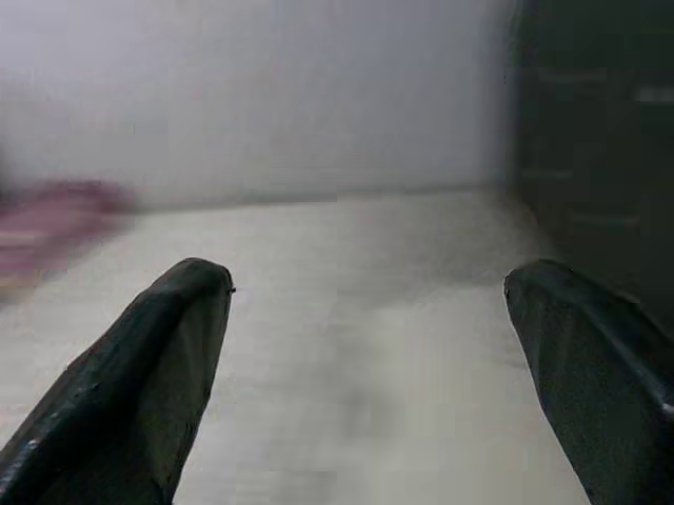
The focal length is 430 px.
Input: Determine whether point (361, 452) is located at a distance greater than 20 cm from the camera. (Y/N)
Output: Y
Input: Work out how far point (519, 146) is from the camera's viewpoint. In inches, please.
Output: 34.5 in
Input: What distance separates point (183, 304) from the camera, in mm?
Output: 76 mm
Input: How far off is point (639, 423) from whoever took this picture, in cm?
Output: 6.1 cm
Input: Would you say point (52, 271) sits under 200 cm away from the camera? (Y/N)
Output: Y
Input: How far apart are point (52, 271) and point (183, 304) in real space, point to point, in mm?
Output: 942 mm
